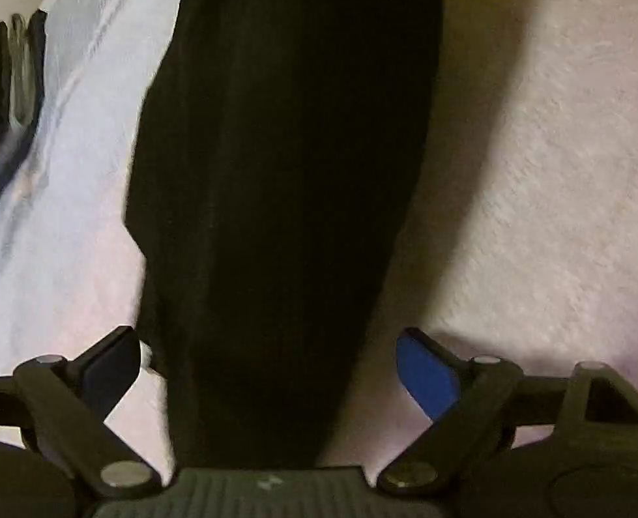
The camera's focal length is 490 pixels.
How far off is the pale blue-white cover at x=100, y=20 from pixel x=24, y=410 in centimeters? Return JSON.
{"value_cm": 50.1}
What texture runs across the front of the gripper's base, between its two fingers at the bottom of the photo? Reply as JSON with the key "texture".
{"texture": "ridged"}
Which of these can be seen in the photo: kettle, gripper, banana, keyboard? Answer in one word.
Gripper
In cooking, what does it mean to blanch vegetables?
Boil briefly, then cool in ice water
If I'm looking through this camera, how far away is the pale blue-white cover at x=100, y=20 in centimeters? Return JSON.
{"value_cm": 44.7}
Farther one, pixel x=135, y=475 or pixel x=70, y=282? Return JSON.
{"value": "pixel x=70, y=282"}
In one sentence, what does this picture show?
A gripper with two open fingers is held over a long dark piece of fabric, with pale cloth on the left and a beige, textured surface on the right.
